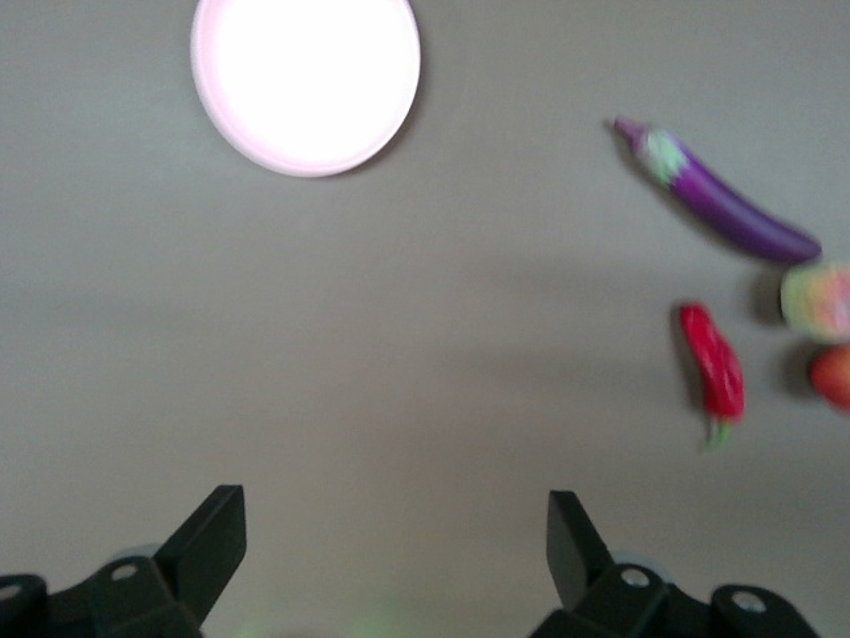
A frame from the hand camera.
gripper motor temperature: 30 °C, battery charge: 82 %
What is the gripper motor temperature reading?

The gripper motor temperature is 30 °C.

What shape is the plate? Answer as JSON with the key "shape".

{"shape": "round"}

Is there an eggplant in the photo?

Yes, there is.

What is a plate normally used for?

Serving or holding food.

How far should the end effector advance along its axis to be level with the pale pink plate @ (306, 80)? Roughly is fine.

13 inches

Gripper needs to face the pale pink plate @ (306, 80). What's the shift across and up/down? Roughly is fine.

left by 4 inches and up by 10 inches

